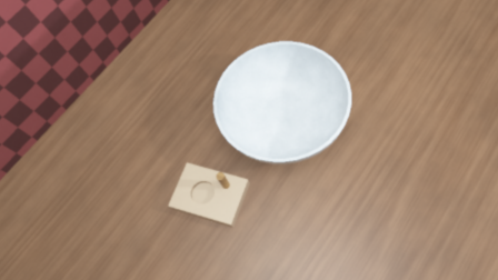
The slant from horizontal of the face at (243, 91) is 45°.
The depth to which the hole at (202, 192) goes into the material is 0.005 m.
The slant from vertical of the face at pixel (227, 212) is 89°.
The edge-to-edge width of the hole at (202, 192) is 0.027 m.
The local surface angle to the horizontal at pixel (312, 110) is 6°.
